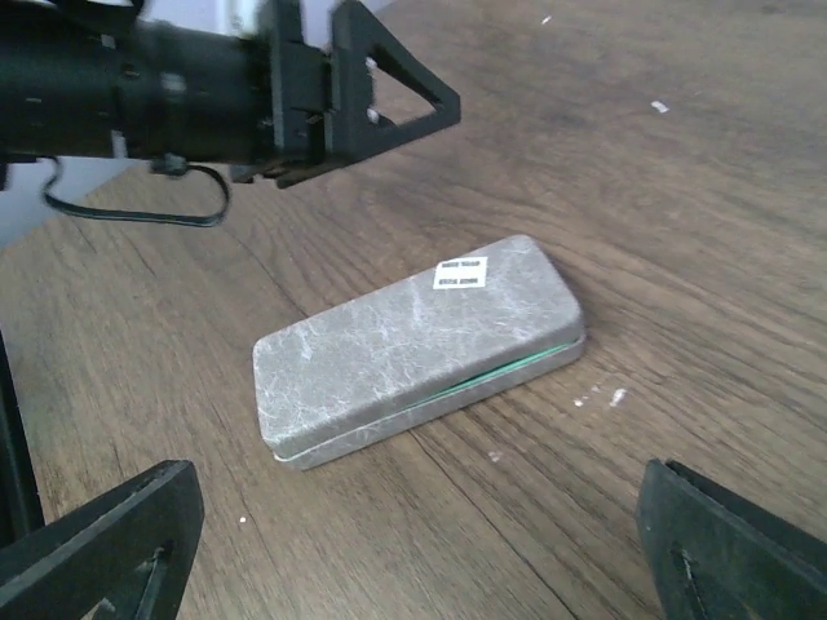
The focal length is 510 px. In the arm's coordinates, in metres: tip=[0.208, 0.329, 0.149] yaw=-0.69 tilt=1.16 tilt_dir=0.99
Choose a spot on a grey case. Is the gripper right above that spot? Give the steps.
Grey case: at (474, 326)
Spot straight below the gripper: (505, 618)
Gap right in the image ~ 0.004 m
Gap up in the image ~ 0.113 m
Image right, in the arm's axes = (cos(yaw), sin(yaw)) = (cos(-0.69), sin(-0.69)) = (0.771, -0.637)
Image up, in the arm's axes = (-sin(yaw), cos(yaw)) = (0.637, 0.771)
Move = gap right * image right + gap up * image up = 0.004 * (0.771, -0.637) + 0.113 * (0.637, 0.771) = (0.075, 0.085) m
Goal = tip + move = (0.208, 0.329) + (0.075, 0.085) = (0.283, 0.414) m
Distance to move = sqrt(0.075**2 + 0.085**2) = 0.113 m
Lined up (within 0.02 m)? 0.113 >= 0.02, so no
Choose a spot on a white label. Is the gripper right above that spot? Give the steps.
White label: at (460, 271)
Spot straight below the gripper: (505, 618)
Gap right in the image ~ -0.001 m
Gap up in the image ~ 0.149 m
Image right, in the arm's axes = (cos(yaw), sin(yaw)) = (cos(-0.69), sin(-0.69)) = (0.771, -0.637)
Image up, in the arm's axes = (-sin(yaw), cos(yaw)) = (0.637, 0.771)
Move = gap right * image right + gap up * image up = -0.001 * (0.771, -0.637) + 0.149 * (0.637, 0.771) = (0.094, 0.116) m
Goal = tip + move = (0.208, 0.329) + (0.094, 0.116) = (0.302, 0.445) m
Distance to move = sqrt(0.094**2 + 0.116**2) = 0.149 m
Lined up (within 0.02 m)? 0.149 >= 0.02, so no
